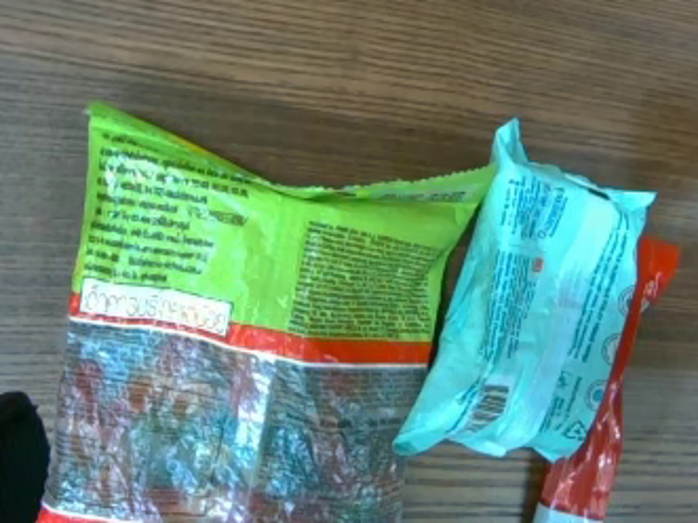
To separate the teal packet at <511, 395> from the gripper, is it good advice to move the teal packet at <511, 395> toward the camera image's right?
yes
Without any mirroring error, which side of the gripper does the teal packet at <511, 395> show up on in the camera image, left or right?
right
